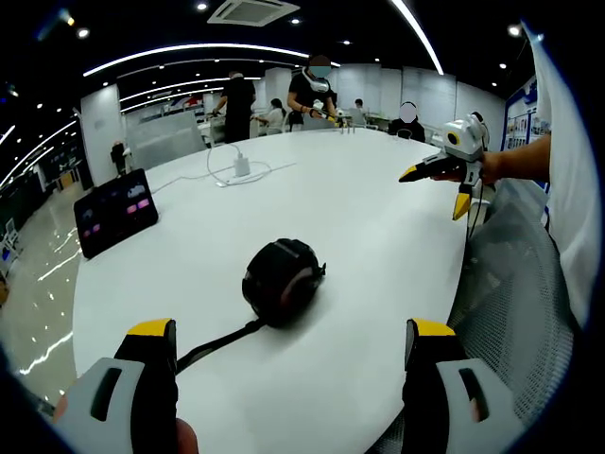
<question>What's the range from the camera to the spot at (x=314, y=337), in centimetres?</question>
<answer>20.4 cm</answer>
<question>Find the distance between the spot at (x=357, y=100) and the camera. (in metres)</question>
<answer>4.970 m</answer>
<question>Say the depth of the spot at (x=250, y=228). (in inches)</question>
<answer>14.7 in</answer>
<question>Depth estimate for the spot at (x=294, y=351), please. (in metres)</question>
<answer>0.190 m</answer>
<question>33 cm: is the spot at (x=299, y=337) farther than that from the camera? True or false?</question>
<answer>false</answer>
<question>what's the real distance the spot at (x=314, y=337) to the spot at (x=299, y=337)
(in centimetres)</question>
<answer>1.7 cm</answer>
